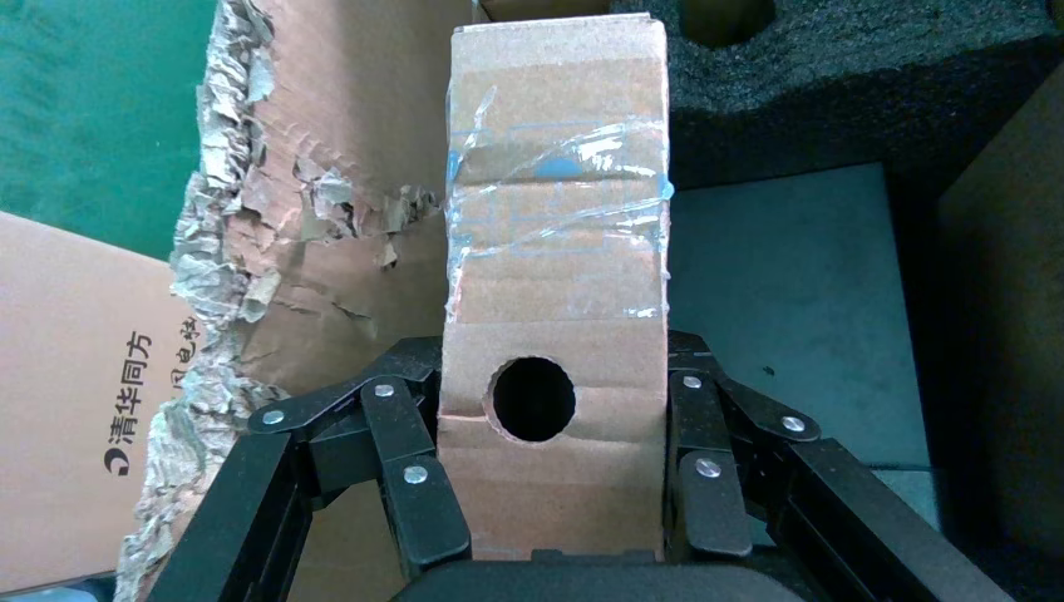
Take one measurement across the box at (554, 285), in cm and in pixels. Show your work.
Actual size ~ 4.8 cm
Opposite edges: (451, 283), (664, 288)
Size in pixels = sqrt((664 - 451)**2 + (288 - 283)**2) = 213 px
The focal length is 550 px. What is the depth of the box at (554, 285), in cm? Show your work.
Distance = focal length * actual size / size in pixels = 550 * 4.8 / 213 = 12.4 cm
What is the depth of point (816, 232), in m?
0.315
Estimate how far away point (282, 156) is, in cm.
17.0
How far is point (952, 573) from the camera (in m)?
0.074
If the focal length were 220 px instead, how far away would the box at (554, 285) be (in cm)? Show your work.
Distance = focal length * actual size / size in pixels = 220 * 4.8 / 213 = 5.0 cm
